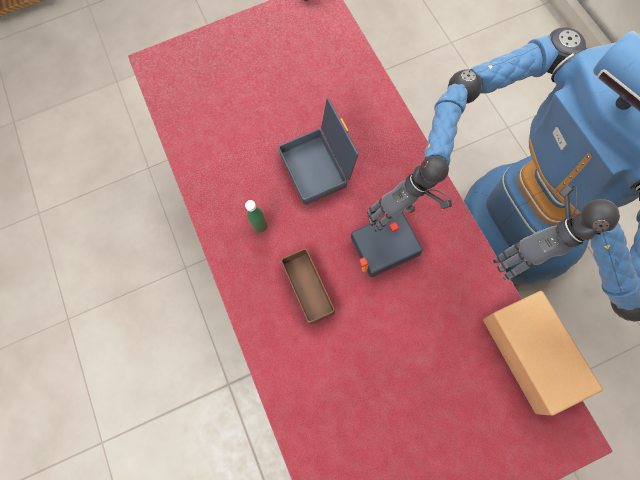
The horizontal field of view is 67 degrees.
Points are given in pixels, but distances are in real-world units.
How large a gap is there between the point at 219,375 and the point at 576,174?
1.651 m

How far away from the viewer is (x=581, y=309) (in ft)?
7.220

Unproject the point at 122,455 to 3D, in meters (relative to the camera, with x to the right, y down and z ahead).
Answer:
(-0.863, 0.942, 2.101)

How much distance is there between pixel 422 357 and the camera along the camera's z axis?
143.4 cm

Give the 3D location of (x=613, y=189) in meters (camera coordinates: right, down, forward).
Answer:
(0.854, -0.147, 1.399)

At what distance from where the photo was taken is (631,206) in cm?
234.2

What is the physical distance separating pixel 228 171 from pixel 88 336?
120.9cm

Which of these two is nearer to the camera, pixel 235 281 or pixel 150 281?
pixel 235 281

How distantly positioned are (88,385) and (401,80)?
2.195 m

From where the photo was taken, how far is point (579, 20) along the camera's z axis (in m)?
2.593

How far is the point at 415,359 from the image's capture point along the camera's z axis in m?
1.434

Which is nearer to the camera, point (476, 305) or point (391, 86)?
point (476, 305)

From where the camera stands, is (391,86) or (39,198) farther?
(39,198)

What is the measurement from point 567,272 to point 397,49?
1486mm

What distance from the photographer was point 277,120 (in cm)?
171.1

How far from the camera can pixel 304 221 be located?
5.207ft

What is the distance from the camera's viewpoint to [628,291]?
1087 millimetres

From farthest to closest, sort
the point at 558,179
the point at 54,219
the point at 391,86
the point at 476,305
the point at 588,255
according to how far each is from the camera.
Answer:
the point at 54,219
the point at 588,255
the point at 391,86
the point at 558,179
the point at 476,305

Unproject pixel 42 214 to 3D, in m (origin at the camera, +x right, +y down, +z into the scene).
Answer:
(-1.432, -0.132, 2.480)

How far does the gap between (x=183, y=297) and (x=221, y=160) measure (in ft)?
2.948

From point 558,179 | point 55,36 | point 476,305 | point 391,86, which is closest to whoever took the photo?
point 476,305

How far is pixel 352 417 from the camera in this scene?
139.2 centimetres

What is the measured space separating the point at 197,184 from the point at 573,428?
4.516 feet
